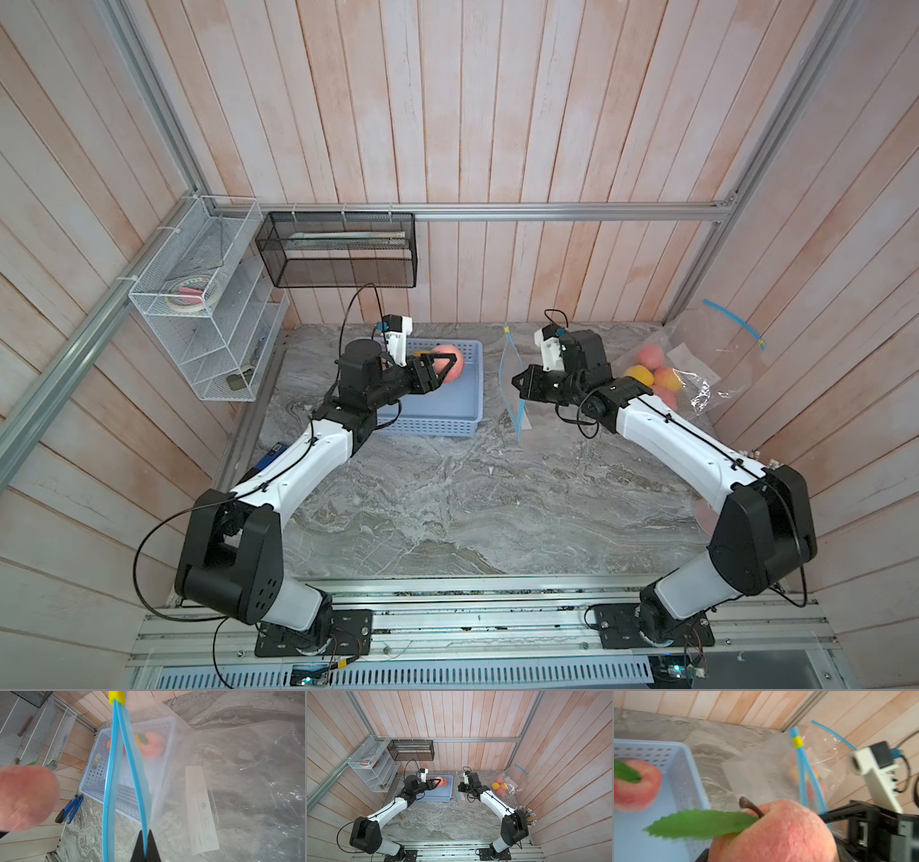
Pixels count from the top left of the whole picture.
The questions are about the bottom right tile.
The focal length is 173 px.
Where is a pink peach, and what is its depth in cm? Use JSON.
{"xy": [773, 854], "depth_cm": 6.9}
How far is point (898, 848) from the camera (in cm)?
18.2
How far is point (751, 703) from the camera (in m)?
0.593
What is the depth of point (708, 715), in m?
0.531
